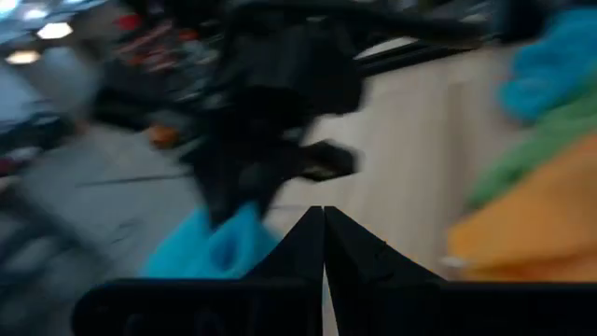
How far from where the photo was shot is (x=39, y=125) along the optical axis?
397.6 cm

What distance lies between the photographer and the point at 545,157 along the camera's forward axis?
25.1 cm

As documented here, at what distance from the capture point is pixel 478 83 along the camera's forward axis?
0.461 metres

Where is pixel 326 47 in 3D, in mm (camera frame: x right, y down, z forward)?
(14, -65, 159)

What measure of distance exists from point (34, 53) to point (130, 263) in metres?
3.439

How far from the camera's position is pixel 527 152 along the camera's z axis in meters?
0.284

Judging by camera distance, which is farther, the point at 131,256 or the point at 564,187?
the point at 131,256

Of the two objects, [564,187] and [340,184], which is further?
[340,184]

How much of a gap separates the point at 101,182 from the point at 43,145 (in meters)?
1.044

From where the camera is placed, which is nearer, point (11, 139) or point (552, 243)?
point (552, 243)

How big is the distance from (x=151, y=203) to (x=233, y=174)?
2979 mm

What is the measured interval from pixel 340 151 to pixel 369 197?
0.163 metres

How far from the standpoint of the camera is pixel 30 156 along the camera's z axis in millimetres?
3950

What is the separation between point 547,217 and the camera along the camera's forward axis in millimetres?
198

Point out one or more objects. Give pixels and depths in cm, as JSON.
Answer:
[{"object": "blue towel", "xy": [210, 252], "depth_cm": 16.8}]

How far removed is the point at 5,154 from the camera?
3.791 meters

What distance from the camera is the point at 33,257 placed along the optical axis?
2.240m

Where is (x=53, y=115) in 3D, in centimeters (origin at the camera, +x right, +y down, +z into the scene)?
(-336.0, -75.6, 405.9)
